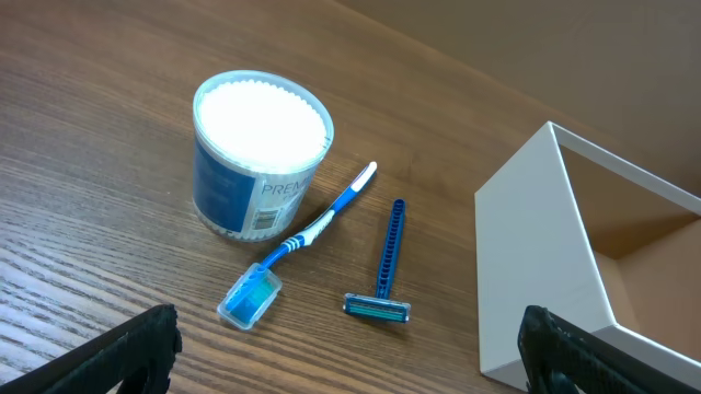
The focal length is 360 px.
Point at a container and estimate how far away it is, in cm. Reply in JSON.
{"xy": [249, 192], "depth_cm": 19.9}
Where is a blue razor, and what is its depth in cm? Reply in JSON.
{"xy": [376, 306], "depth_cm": 23.7}
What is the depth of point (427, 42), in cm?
56.6
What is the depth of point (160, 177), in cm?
24.8
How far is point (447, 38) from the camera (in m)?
0.557
